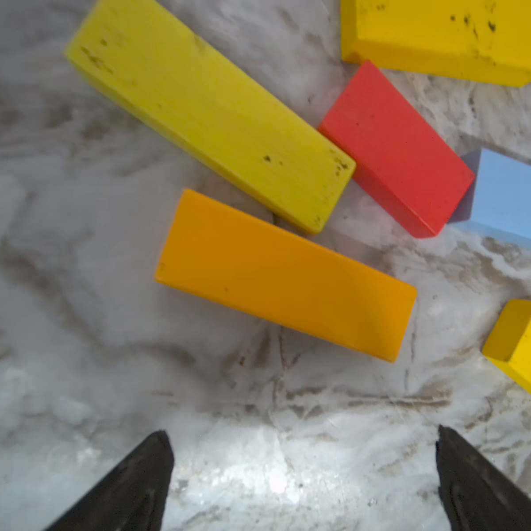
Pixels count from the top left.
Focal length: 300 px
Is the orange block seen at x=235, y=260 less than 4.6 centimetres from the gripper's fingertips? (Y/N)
N.
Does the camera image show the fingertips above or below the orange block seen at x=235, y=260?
Below.
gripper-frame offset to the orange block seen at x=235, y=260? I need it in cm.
Left by 2.2 centimetres, up by 4.8 centimetres, forward by 2.8 centimetres.
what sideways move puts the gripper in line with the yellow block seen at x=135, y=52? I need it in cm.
Left by 5.1 centimetres.
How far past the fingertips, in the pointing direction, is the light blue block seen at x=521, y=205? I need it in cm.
Approx. 6.7 centimetres.
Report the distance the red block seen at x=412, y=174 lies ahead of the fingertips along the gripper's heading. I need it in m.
Approx. 0.058 metres.
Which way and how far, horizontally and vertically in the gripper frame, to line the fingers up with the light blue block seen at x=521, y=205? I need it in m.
Right by 0.096 metres, up by 0.055 metres.
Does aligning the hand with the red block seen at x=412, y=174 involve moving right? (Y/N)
Y.
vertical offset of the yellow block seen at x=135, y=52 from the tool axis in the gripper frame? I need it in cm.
Up by 10.4 centimetres.
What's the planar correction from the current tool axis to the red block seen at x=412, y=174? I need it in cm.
Right by 4.3 centimetres, up by 6.9 centimetres.
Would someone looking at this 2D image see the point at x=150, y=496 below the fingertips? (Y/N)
Y.
